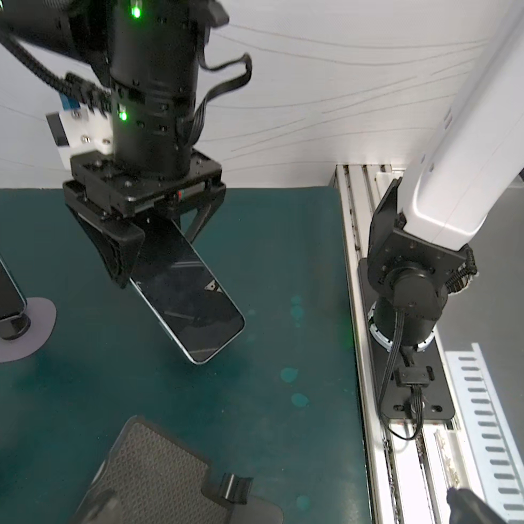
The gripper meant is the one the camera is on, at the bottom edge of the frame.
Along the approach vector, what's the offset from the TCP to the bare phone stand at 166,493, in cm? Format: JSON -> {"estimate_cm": 8.3}
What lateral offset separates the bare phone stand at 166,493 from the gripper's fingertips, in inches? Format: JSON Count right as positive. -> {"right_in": -2.8}
